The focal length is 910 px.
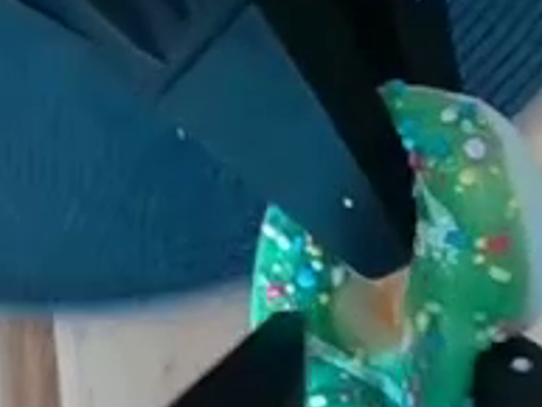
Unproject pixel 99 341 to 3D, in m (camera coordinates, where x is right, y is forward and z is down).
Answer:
(-0.047, 0.256, 0.038)

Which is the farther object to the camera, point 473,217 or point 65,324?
point 65,324

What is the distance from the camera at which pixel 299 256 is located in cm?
12.0

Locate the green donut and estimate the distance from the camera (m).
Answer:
(417, 298), 0.109 m

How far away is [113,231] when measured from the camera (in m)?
0.267

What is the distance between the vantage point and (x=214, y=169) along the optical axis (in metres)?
0.269

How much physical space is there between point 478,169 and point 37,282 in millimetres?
182

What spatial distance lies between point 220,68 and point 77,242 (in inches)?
6.72

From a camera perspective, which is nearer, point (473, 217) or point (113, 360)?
point (473, 217)

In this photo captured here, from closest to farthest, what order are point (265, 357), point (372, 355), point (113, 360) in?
point (265, 357), point (372, 355), point (113, 360)

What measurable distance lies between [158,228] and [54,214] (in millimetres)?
32

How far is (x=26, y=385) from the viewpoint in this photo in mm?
254

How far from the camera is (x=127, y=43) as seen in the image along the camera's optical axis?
10.8 centimetres

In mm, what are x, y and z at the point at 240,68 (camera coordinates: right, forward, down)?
(-3, 106, -16)

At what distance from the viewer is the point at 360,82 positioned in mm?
110

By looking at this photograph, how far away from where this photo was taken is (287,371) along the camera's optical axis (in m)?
0.088

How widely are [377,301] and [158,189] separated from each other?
0.532ft

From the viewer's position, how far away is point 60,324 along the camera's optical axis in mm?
260
